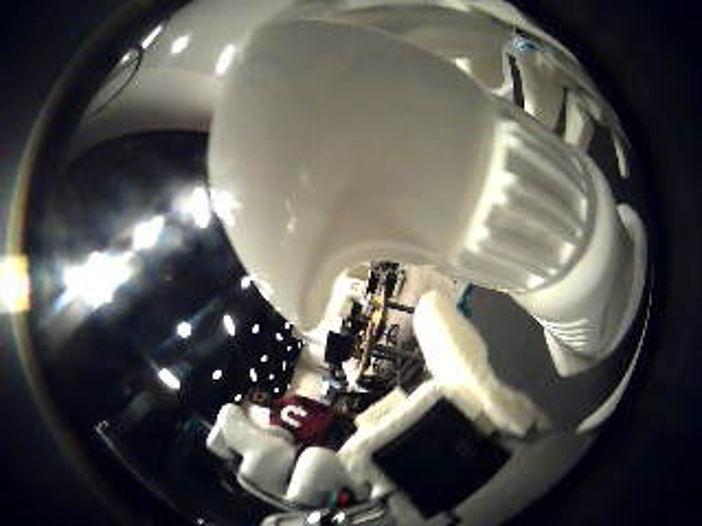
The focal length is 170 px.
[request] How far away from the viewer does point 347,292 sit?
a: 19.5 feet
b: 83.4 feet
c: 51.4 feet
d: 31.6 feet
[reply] a
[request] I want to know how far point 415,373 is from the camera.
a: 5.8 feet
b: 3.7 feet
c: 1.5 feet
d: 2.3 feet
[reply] a
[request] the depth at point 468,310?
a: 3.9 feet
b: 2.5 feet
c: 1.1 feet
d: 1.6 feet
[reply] c
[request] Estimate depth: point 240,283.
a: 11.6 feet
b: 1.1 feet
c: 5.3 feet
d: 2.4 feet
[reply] a
